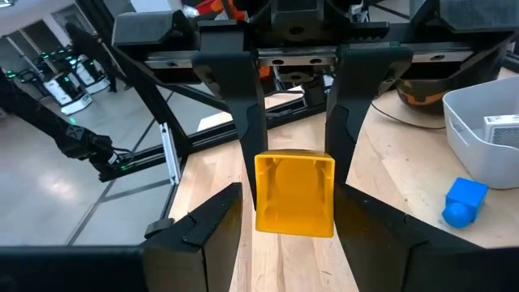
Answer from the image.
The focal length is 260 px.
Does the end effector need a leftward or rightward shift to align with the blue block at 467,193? right
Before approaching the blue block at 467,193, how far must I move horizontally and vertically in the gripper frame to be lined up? right by 238 millimetres, then down by 105 millimetres
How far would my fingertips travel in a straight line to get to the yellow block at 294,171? 9 millimetres
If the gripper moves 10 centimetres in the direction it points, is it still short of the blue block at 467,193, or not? yes
